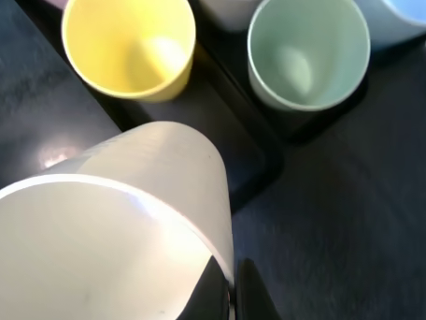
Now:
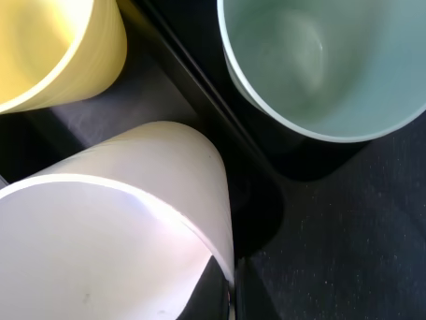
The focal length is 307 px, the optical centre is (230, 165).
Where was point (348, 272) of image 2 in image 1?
[334, 224]
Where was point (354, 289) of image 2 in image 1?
[339, 237]
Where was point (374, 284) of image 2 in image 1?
[353, 234]
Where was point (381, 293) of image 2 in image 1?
[359, 241]
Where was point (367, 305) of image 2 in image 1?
[349, 250]
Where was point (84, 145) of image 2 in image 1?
hidden
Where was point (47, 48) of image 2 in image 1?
[146, 76]
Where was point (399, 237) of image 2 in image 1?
[369, 200]
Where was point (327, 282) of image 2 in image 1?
[319, 231]
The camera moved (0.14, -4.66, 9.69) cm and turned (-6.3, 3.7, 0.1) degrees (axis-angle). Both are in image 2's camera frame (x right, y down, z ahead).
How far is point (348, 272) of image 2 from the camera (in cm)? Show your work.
Same point in image 1: (334, 224)
Lens distortion: small
Corrected for the turn = (334, 224) rotated by (6.3, -3.7, -0.1) degrees = (311, 189)
Shift in y = 189 - 272 = -83 px
Pixels from centre = 189 - 165 = 24 px
Depth = (focal length · move down - pixels from centre · move ahead) / shift = (307 · (-4.66) - 24 · 9.69) / (-83) = (-1430.62 - 232.56) / (-83) = -1663.18 / (-83) = 20.0 cm
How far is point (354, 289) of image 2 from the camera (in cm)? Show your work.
Same point in image 1: (339, 237)
Lens distortion: small
Corrected for the turn = (339, 237) rotated by (6.3, -3.7, -0.1) degrees = (315, 201)
Shift in y = 201 - 289 = -88 px
Pixels from centre = 201 - 165 = 36 px
Depth = (focal length · move down - pixels from centre · move ahead) / shift = (307 · (-4.66) - 36 · 9.69) / (-88) = (-1430.62 - 348.84) / (-88) = -1779.46 / (-88) = 20.2 cm
